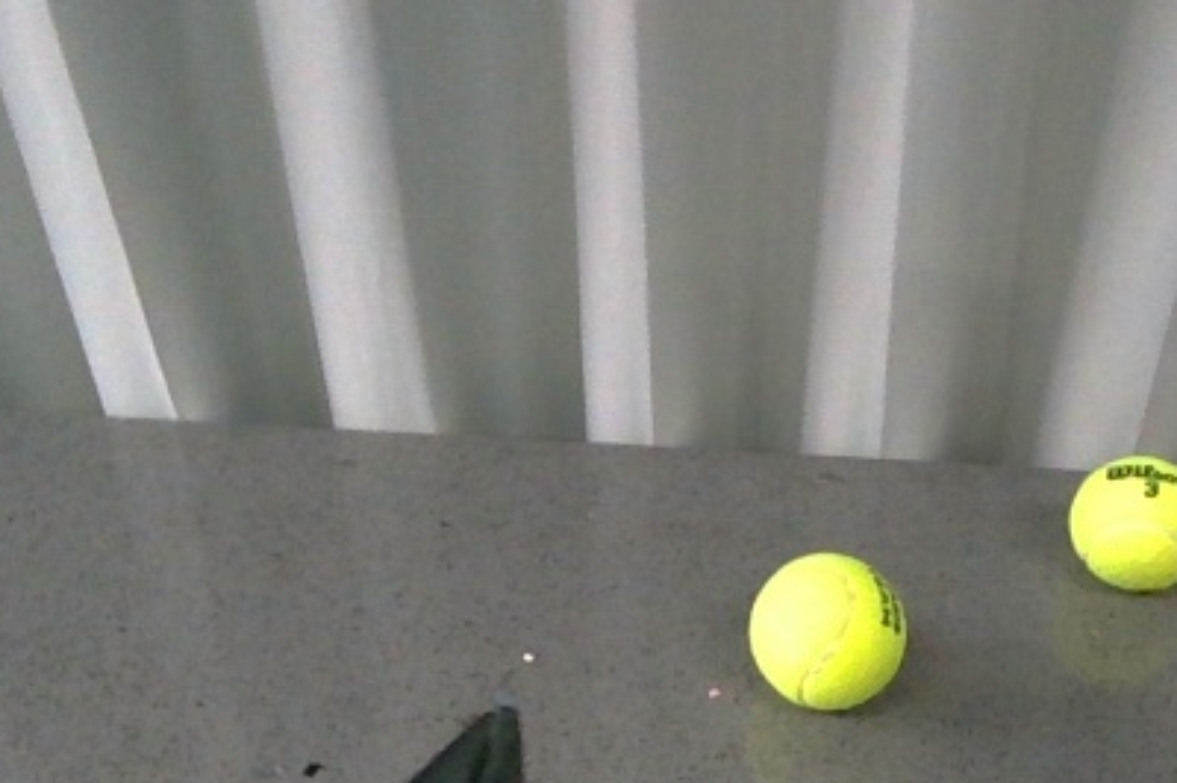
Please work out how wide the ball at 825,613 is.

Roughly 0.066 m.

